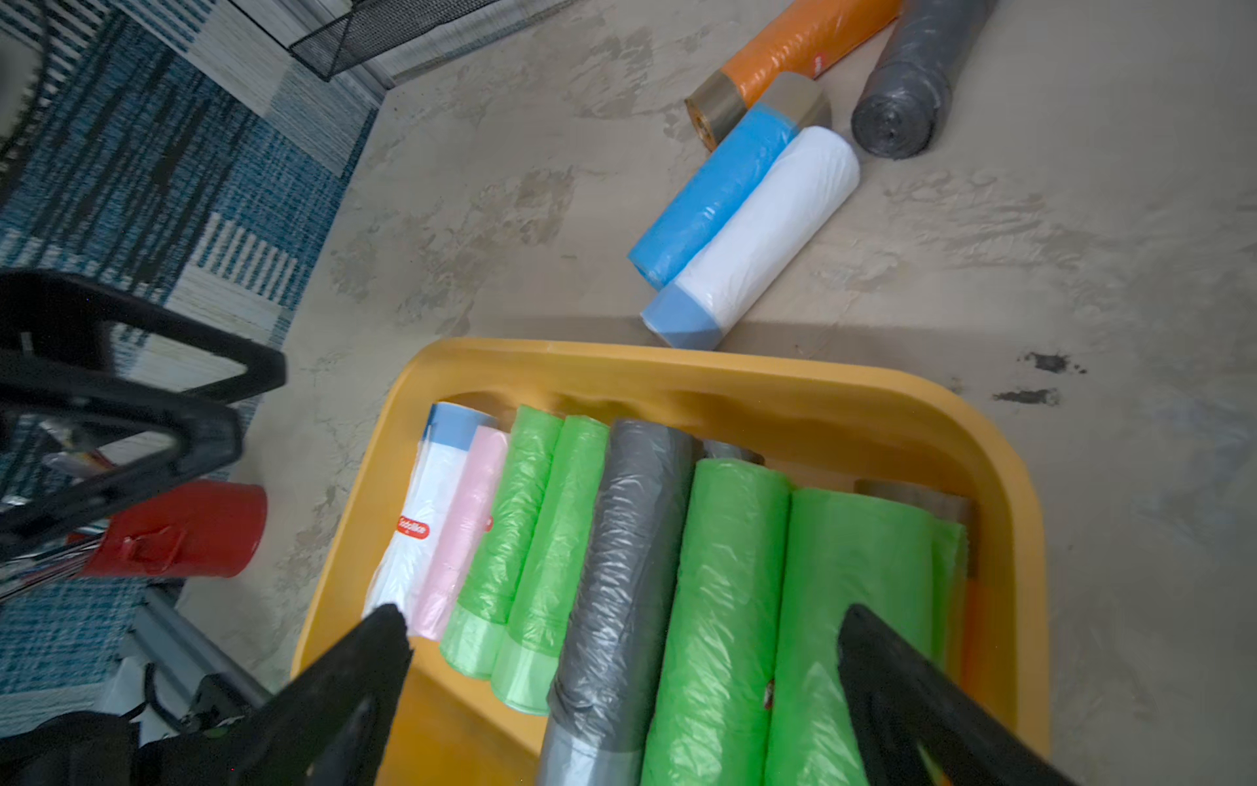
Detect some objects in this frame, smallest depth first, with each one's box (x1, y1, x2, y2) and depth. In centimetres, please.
- green plastic bag roll: [764, 489, 937, 786]; 15.0 cm
- green plastic bag roll: [930, 519, 968, 677]; 15.4 cm
- green plastic bag roll: [642, 459, 791, 786]; 15.5 cm
- gray plastic bag roll: [854, 479, 977, 527]; 16.9 cm
- gray plastic bag roll: [536, 419, 702, 786]; 17.2 cm
- yellow plastic bin: [293, 339, 1049, 783]; 22.5 cm
- green plastic bag roll: [491, 416, 610, 715]; 23.5 cm
- gray plastic bag roll: [851, 0, 996, 159]; 24.1 cm
- white plastic bag roll: [642, 126, 859, 350]; 25.5 cm
- green plastic bag roll: [441, 405, 563, 679]; 25.7 cm
- pink plastic bag roll: [409, 426, 509, 641]; 28.2 cm
- blue plastic bag roll: [628, 73, 829, 290]; 28.3 cm
- orange plastic bag roll: [685, 0, 900, 150]; 29.4 cm
- white plastic bag roll: [363, 402, 496, 622]; 32.1 cm
- blue woven rug: [0, 11, 374, 734]; 51.8 cm

